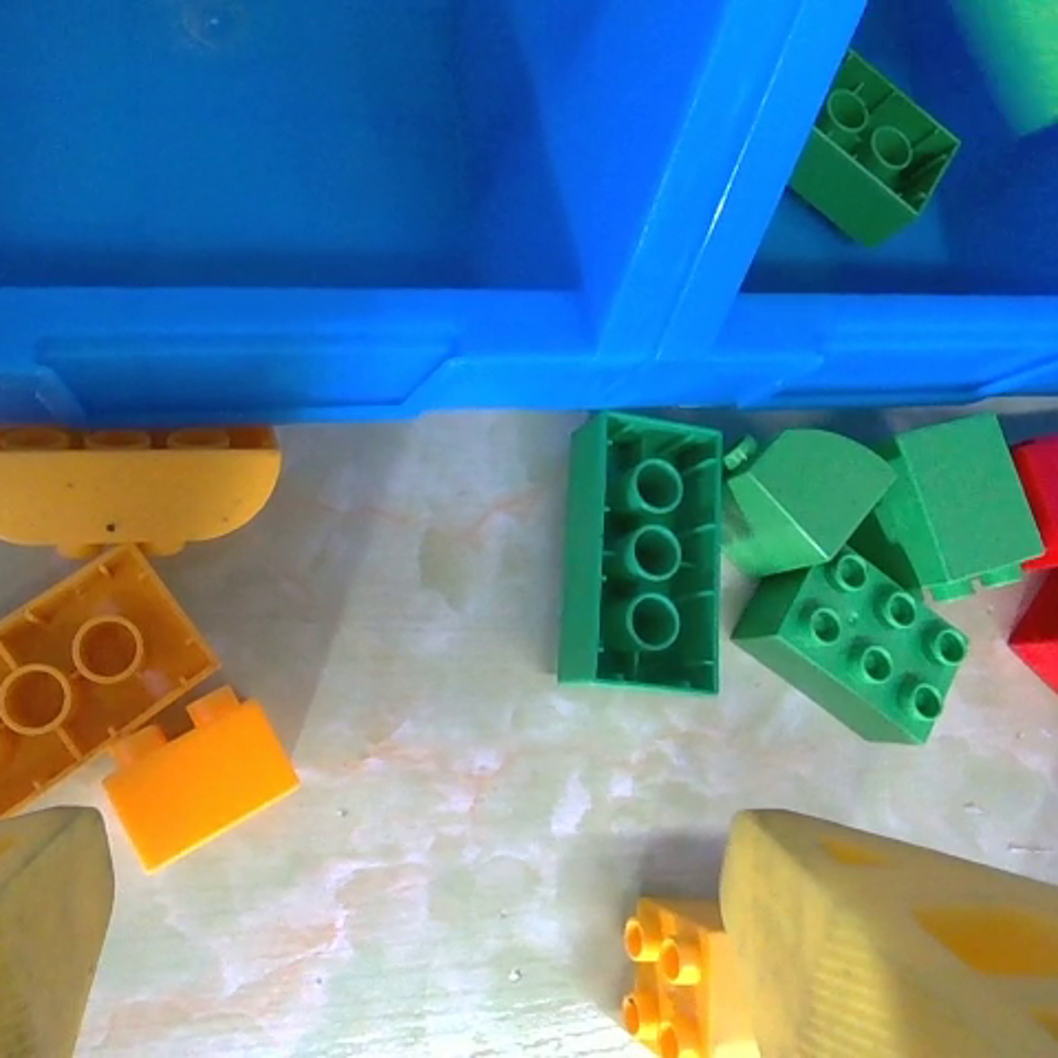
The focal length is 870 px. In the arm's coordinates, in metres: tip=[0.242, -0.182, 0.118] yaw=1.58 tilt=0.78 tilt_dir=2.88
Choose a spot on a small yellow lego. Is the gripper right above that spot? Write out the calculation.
Small yellow lego: at (673, 992)
Spot straight below the gripper: (297, 766)
Error right in the image ≈ 0.081 m
Error up in the image ≈ -0.046 m
Image right, in the arm's axes = (cos(yaw), sin(yaw)) = (cos(1.58), sin(1.58)) = (-0.009, 1.000)
Image up, in the arm's axes = (-sin(yaw), cos(yaw)) = (-1.000, -0.009)
Move = error right · image right + error up · image up = 0.081 · (-0.009, 1.000) + (-0.046) · (-1.000, -0.009) = (0.045, 0.081) m
Goal = tip + move = (0.242, -0.182) + (0.045, 0.081) = (0.287, -0.101) m
Distance to move = √(0.045² + 0.081²) = 0.093 m
Lined up (within 0.02 m)? 0.093 ≥ 0.02, so no
